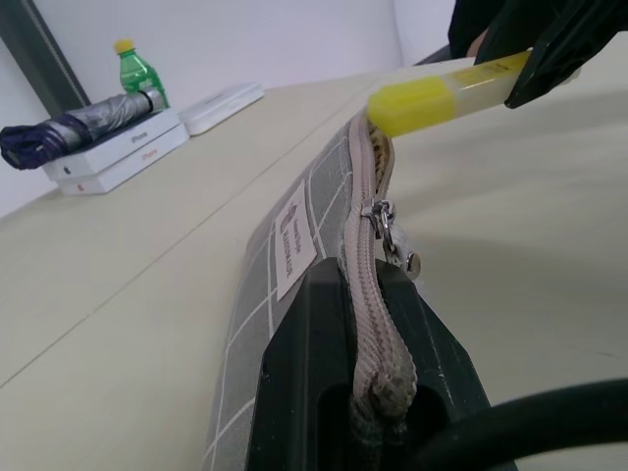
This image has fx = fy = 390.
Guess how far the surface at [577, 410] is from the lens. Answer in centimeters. 4.4
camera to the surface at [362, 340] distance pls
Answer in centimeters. 6.3
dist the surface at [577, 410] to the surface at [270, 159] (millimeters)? 397
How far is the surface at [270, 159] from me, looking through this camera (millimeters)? 420
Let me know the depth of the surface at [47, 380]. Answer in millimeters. 216
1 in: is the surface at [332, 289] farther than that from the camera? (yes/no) yes
